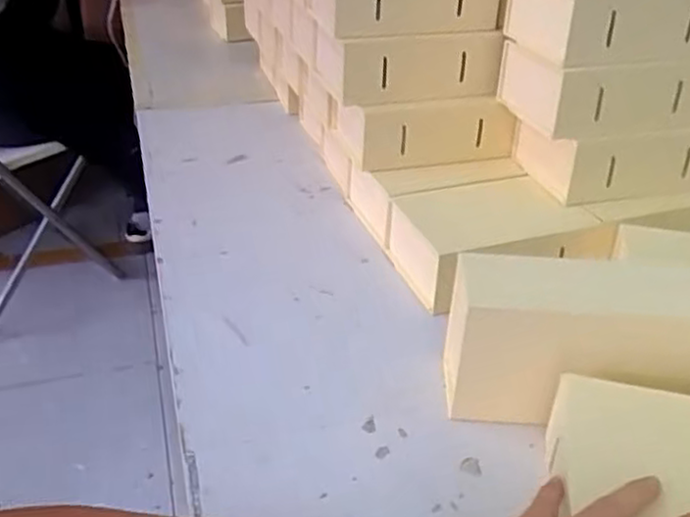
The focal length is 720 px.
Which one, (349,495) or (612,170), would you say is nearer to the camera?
(349,495)

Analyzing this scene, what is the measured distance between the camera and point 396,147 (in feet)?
2.230

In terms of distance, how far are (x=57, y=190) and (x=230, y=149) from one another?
82.7 centimetres

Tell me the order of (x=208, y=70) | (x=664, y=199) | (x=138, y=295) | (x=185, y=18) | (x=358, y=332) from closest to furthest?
1. (x=358, y=332)
2. (x=664, y=199)
3. (x=208, y=70)
4. (x=185, y=18)
5. (x=138, y=295)

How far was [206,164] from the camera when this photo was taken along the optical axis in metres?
0.818

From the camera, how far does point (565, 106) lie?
0.605 meters

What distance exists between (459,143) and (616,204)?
15.6 cm

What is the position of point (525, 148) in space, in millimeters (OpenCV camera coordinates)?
(180, -110, 708)

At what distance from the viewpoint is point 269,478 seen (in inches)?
18.03

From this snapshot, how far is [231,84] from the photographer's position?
1056 mm

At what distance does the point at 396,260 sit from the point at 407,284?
0.027 meters

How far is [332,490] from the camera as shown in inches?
17.91

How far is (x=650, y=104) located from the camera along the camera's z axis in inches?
24.77

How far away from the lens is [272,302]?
0.605 meters

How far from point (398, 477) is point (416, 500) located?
2.0cm

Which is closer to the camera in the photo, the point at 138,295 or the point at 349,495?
the point at 349,495

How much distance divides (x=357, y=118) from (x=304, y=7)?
14.7 centimetres

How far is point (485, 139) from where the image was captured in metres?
0.700

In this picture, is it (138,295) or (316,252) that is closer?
(316,252)

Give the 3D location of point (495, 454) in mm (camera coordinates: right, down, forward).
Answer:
(99, 128, 478)

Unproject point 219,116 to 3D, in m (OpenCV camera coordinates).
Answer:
(-0.167, -0.189, 0.938)

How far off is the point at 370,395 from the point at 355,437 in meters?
0.041

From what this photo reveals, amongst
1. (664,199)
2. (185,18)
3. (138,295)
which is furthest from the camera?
(138,295)
